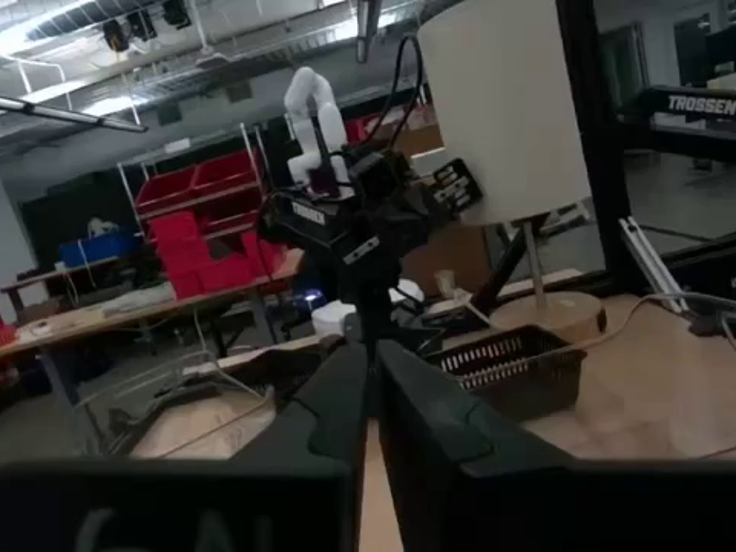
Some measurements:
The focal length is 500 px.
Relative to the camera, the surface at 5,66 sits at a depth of 397 cm.
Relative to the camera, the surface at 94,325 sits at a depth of 249 cm.
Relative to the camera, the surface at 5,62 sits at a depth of 385 cm.
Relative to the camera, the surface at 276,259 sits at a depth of 257 cm.
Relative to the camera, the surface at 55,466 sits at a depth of 3 cm.
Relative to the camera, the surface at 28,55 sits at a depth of 394 cm.
